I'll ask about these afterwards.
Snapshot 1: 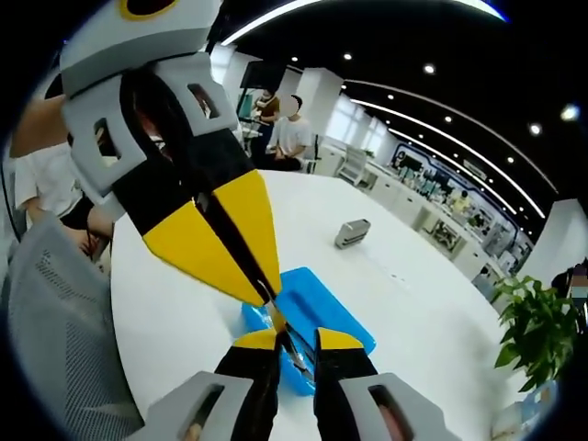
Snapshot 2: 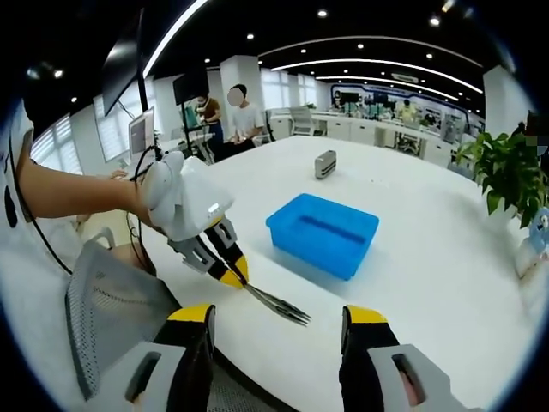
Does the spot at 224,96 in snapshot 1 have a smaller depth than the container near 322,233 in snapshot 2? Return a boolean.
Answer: true
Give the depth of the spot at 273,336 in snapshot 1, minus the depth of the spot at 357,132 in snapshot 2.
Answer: -83.3 inches
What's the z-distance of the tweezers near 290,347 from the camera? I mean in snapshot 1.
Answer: 3.7 inches
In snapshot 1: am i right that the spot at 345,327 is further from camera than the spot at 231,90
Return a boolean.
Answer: false
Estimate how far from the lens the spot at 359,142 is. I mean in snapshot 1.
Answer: 197.3 inches
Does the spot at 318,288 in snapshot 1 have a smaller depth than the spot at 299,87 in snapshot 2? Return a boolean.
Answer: true
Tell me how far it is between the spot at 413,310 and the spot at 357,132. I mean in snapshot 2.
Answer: 102.7 inches
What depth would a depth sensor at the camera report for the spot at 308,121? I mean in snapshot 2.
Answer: 99.6 inches
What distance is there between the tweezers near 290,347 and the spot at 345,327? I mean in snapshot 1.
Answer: 7.7 inches
